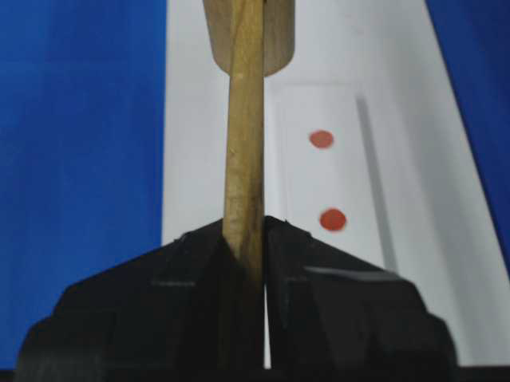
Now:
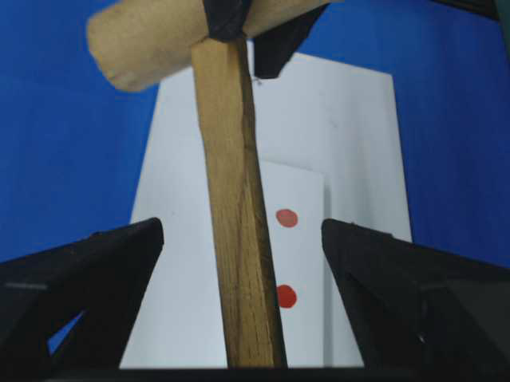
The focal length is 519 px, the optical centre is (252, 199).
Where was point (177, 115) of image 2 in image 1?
[192, 63]
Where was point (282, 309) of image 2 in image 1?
[331, 233]
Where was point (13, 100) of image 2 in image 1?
[32, 87]
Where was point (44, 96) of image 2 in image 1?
[59, 75]
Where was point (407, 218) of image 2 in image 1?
[456, 116]
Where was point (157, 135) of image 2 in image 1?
[175, 88]
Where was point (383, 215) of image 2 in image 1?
[428, 118]
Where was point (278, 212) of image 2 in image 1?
[311, 134]
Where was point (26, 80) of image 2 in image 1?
[40, 64]
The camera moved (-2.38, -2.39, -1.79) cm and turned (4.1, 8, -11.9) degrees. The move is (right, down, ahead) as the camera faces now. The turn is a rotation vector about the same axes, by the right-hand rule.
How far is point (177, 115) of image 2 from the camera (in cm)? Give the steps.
Same point in image 1: (192, 63)
Lens distortion: small
Corrected for the turn = (192, 63) rotated by (-4.1, -8, 11.9) degrees = (145, 82)
Shift in y = 82 − 115 = -33 px
Pixels from centre = 82 − 199 = -117 px
Depth = (focal length × move down − pixels from centre × move ahead) / shift = (519 × (-2.39) − (-117) × (-1.79)) / (-33) = (-1240.41 − 209.43) / (-33) = -1449.84 / (-33) = 43.9 cm
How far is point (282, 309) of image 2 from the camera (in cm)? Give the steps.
Same point in image 1: (331, 233)
Lens distortion: small
Corrected for the turn = (331, 233) rotated by (-4.1, -8, 11.9) degrees = (246, 278)
Shift in x = 246 − 282 = -36 px
Pixels from centre = 246 − 252 = -6 px
Depth = (focal length × move right − pixels from centre × move ahead) / shift = (519 × (-2.38) − (-6) × (-1.79)) / (-36) = (-1235.22 − 10.74) / (-36) = -1245.96 / (-36) = 34.6 cm
